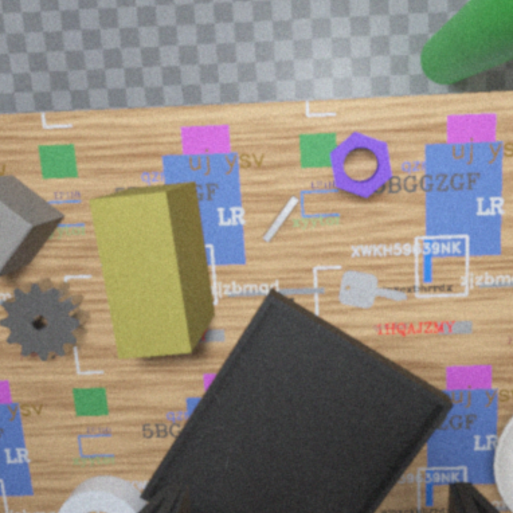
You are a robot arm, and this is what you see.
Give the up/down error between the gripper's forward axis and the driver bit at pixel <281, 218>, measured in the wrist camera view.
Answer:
Up: 1.1 centimetres
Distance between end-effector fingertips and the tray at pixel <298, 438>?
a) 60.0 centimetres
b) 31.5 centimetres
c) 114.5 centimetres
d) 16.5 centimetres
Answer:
b
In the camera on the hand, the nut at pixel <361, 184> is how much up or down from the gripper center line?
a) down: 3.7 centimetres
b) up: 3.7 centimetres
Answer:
b
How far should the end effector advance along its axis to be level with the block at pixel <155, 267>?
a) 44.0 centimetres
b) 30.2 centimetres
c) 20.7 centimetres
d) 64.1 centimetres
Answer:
c
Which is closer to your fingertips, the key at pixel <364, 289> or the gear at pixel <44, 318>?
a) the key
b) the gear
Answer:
a
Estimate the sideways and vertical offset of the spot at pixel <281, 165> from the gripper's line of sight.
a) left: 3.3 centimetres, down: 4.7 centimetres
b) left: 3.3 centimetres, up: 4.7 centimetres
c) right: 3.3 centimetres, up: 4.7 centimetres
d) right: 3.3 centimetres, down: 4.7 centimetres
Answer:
b
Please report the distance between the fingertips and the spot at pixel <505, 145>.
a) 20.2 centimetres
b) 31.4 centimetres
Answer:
b
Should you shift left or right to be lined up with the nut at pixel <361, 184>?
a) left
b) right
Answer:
b
